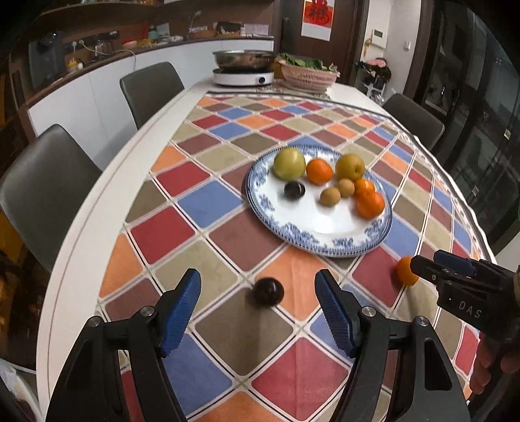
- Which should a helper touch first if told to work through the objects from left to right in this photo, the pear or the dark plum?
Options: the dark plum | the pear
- the dark plum
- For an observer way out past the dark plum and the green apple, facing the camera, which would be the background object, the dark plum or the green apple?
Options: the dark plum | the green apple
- the dark plum
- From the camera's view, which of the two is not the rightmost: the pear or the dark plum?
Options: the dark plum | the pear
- the dark plum
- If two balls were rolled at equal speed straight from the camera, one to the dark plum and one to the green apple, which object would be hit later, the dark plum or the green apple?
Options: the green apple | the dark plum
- the green apple
